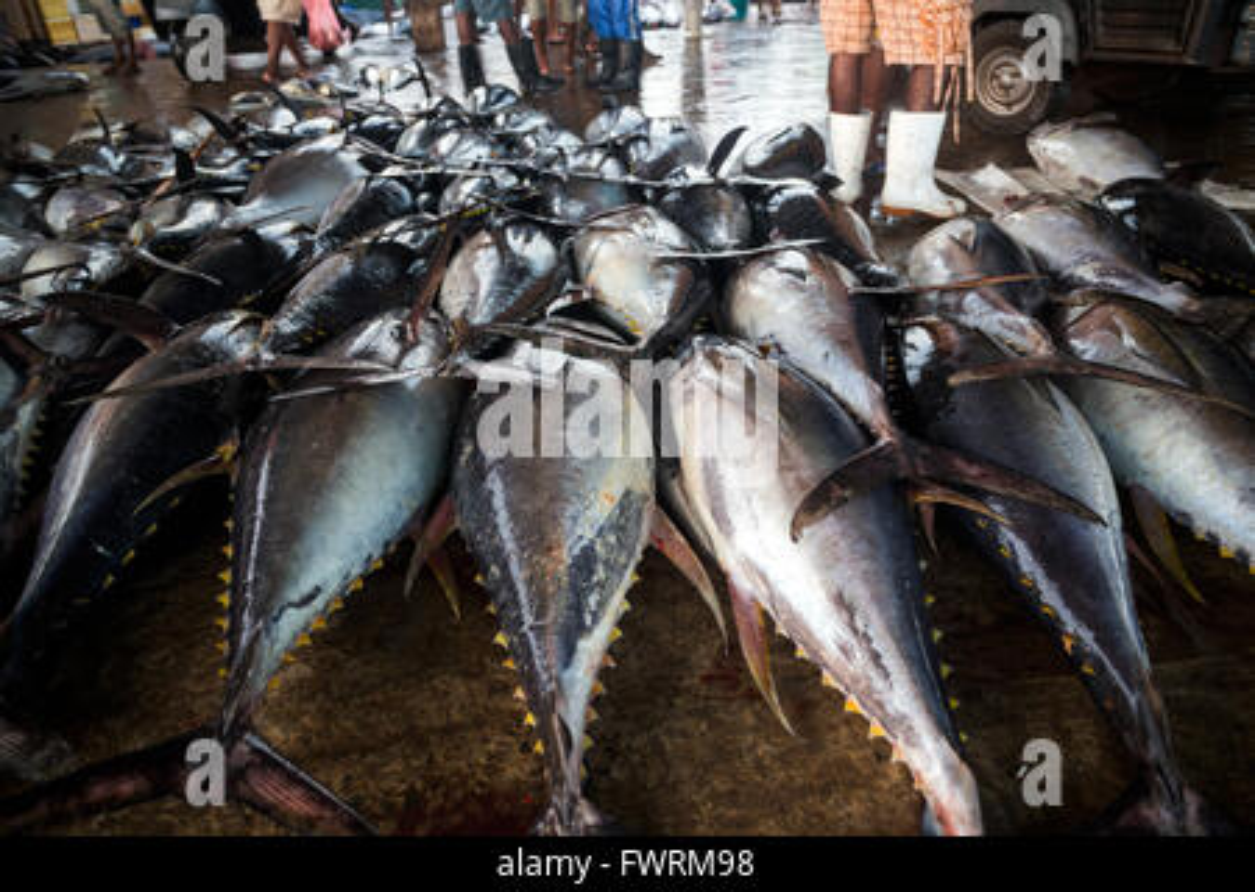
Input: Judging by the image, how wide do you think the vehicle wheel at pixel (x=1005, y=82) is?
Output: 0.5 meters.
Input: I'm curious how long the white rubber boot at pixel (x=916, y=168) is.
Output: 0.3 meters.
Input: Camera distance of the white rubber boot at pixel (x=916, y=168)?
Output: 3.0 meters.
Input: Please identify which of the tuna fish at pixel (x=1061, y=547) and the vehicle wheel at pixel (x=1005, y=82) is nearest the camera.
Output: The tuna fish.
